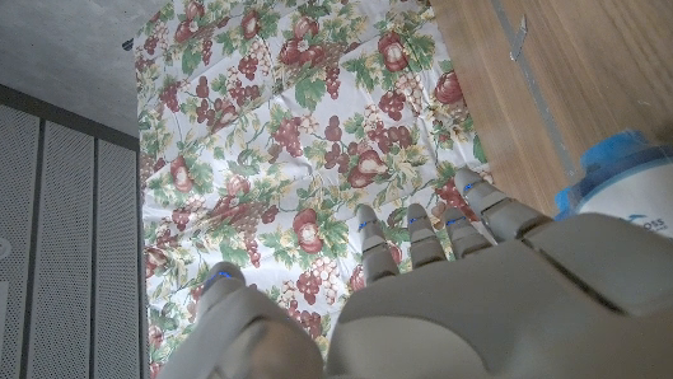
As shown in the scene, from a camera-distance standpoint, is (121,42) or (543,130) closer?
(543,130)

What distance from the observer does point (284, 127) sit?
2.334 feet

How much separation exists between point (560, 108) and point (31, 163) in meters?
1.724

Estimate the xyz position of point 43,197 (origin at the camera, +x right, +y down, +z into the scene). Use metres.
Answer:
(-1.176, 0.034, 1.210)

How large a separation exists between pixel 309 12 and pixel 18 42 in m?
1.071

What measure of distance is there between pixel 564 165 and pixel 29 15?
148.9cm

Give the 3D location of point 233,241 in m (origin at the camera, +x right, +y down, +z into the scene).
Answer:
(-0.239, 0.112, 0.672)

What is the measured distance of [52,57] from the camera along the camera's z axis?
113.7cm

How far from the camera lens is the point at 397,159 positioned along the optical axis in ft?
1.973

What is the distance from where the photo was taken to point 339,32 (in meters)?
0.736

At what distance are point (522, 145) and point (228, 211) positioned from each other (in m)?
0.638

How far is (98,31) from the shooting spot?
3.533ft

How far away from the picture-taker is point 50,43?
1.084 meters

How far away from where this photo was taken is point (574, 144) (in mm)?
227

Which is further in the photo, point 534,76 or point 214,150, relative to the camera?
point 214,150

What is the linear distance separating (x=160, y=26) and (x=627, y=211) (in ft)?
4.013

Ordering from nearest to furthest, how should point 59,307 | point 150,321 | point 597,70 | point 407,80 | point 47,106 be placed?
point 597,70, point 407,80, point 150,321, point 59,307, point 47,106

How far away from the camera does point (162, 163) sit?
0.825 metres

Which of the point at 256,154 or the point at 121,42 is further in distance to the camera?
the point at 121,42

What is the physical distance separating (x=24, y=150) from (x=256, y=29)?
1.138 m

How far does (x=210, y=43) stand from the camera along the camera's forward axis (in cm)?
86.1

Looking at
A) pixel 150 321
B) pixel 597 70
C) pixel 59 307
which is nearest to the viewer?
pixel 597 70

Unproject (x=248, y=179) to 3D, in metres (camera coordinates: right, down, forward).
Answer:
(-0.221, -0.021, 0.733)
